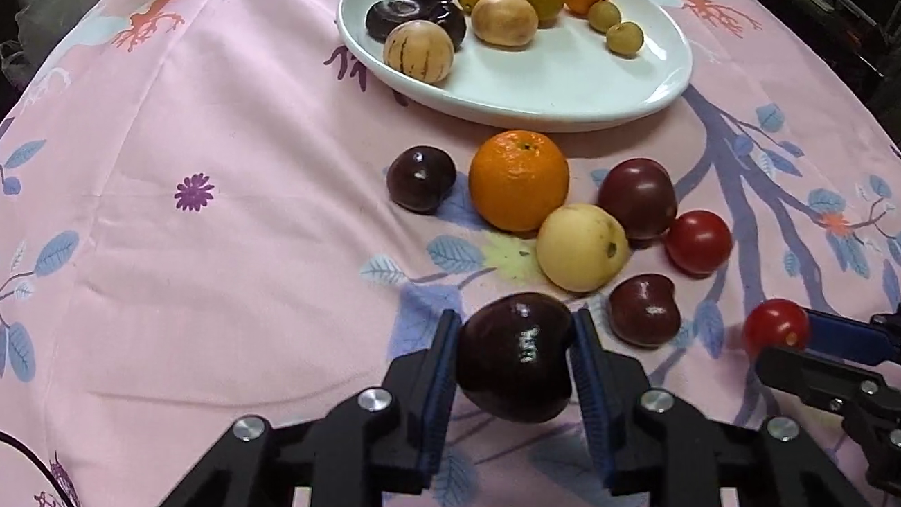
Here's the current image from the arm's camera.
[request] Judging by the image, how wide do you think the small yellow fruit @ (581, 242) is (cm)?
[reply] 4 centimetres
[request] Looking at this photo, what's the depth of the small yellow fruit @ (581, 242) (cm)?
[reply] 17 centimetres
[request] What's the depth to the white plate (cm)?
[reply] 27 centimetres
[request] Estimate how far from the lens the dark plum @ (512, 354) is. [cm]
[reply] 11 centimetres
